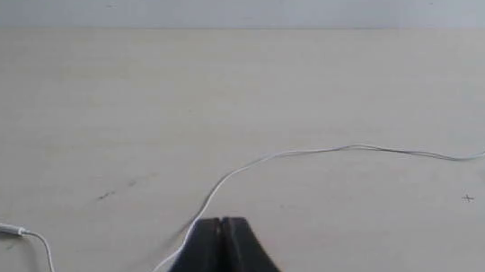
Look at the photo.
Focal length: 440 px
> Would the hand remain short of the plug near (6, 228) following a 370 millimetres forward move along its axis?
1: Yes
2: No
2
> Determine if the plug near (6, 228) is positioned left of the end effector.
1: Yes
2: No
1
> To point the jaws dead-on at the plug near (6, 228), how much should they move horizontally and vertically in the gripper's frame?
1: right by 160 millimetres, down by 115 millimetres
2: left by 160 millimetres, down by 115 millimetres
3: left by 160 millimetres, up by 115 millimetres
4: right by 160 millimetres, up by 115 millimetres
2
